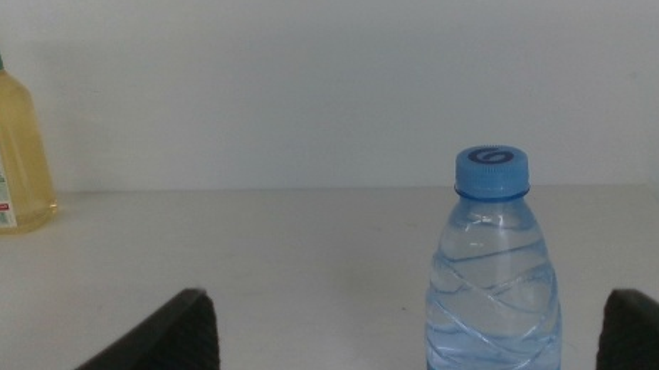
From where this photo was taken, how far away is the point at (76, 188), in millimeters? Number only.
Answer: 721
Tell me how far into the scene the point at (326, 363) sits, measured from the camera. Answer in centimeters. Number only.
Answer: 42.1
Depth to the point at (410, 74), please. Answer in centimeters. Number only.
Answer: 61.8
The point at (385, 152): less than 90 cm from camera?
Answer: yes
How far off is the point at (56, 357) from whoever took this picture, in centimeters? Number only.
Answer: 45.3
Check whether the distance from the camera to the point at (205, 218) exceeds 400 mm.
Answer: yes
